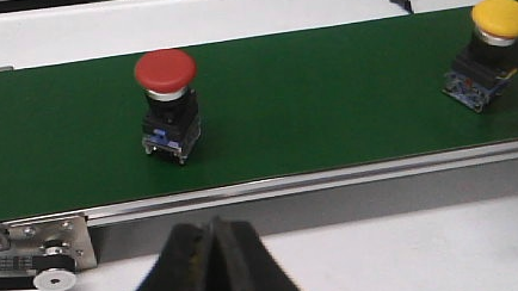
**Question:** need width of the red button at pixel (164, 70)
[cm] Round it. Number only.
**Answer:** 4

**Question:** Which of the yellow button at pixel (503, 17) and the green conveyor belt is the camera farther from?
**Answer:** green conveyor belt

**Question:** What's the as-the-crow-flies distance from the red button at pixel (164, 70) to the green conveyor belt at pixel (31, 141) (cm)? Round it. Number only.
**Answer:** 13

